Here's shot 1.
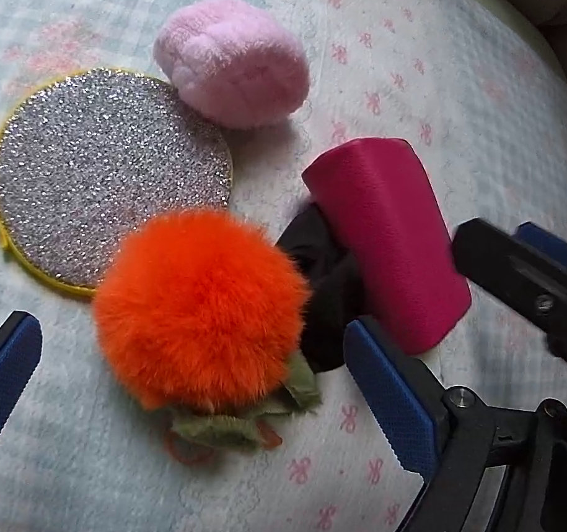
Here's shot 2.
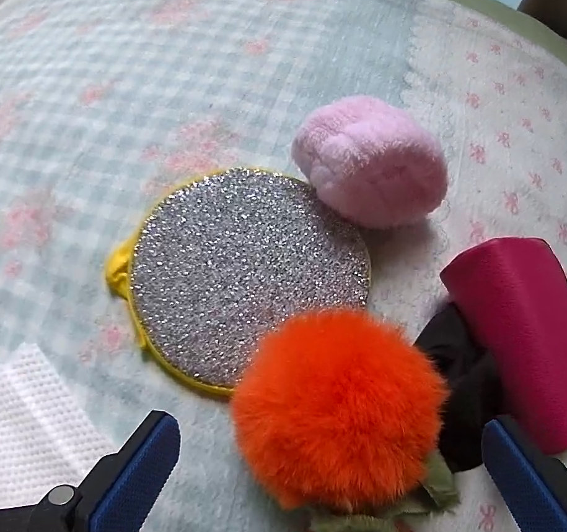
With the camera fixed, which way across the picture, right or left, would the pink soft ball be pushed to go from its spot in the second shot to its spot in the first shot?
left

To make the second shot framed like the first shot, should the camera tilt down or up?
down

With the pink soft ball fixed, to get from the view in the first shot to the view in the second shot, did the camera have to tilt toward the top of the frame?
yes

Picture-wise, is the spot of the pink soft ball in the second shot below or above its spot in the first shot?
below

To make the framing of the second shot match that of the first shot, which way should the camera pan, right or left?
right

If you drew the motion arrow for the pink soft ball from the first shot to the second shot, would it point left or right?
right

